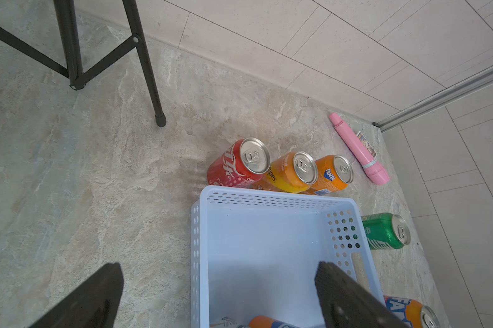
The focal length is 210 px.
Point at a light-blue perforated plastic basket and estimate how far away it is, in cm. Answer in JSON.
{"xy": [263, 235], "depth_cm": 38.7}
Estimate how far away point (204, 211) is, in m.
0.272
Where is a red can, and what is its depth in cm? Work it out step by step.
Pixel: (240, 168)
Endpoints: (225, 152), (253, 182)
Apparent size = √((253 - 225)² + (182 - 152)²) = 41 px
Actual size ≈ 5.9 cm
Distance from the camera = focal length × actual size / apparent size = 210 × 5.9 / 41 = 30.2 cm
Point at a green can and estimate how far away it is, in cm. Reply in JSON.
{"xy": [386, 228], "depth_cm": 39.1}
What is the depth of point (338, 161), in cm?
38.6
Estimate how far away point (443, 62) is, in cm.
55.5
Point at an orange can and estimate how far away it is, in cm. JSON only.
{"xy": [292, 173], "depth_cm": 33.0}
